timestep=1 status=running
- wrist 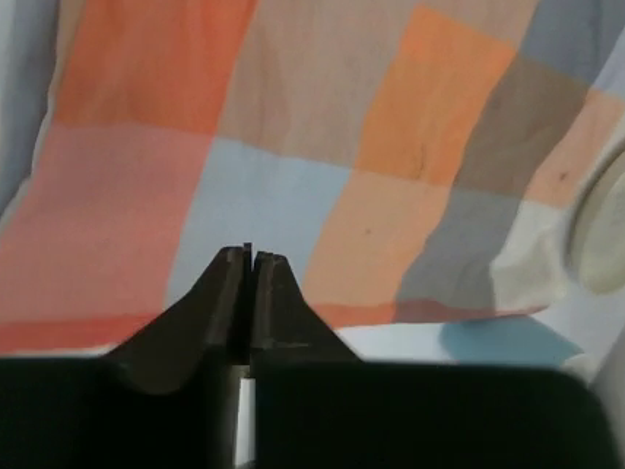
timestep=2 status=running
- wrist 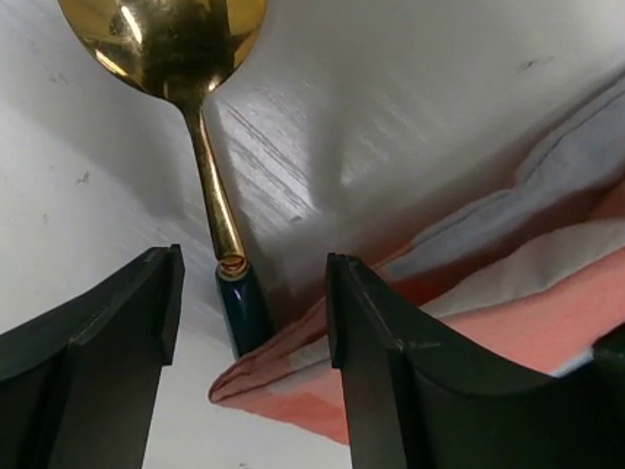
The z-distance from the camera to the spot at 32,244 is 15 centimetres.
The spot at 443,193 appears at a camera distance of 16 centimetres.
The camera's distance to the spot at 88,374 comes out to 8 centimetres.
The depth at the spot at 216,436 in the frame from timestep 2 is 24 centimetres.
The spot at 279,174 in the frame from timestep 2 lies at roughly 15 centimetres from the camera.
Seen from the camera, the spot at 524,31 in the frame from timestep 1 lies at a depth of 39 centimetres.
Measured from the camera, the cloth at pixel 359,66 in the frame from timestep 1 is 33 centimetres away.
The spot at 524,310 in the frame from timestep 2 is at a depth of 15 centimetres.
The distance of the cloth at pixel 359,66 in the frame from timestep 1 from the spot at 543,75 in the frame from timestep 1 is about 18 centimetres.
